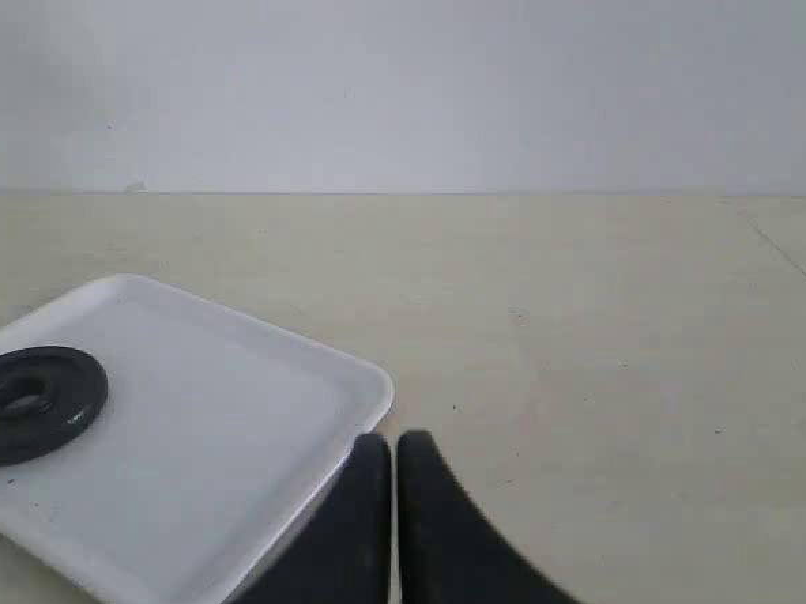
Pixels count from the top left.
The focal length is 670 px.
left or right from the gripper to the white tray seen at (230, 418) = Left.
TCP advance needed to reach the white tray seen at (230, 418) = 24.0 cm.
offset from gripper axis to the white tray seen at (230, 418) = 9.3 cm to the left, then 12.9 cm down.
